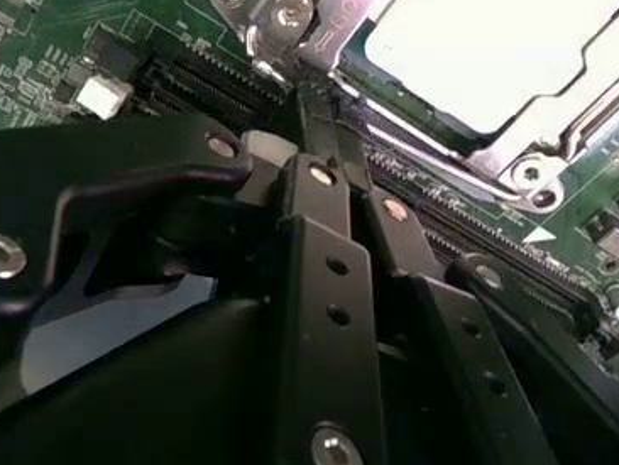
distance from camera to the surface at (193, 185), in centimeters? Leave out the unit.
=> 10.1
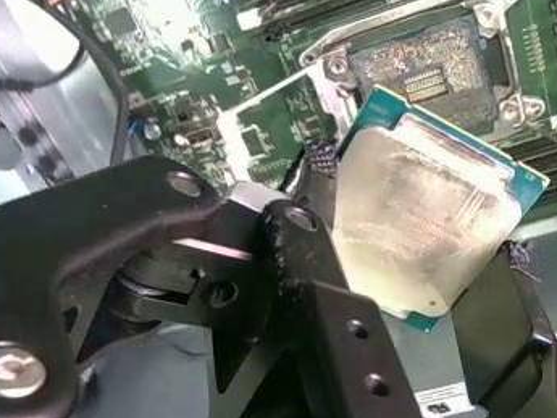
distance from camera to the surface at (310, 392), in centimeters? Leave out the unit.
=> 7.8
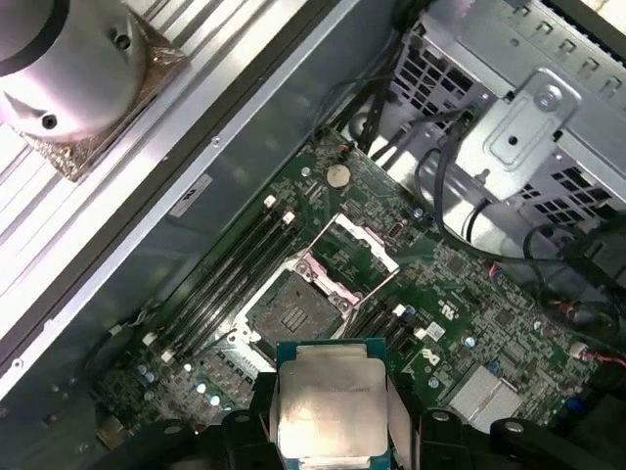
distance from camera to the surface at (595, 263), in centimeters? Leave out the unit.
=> 24.8
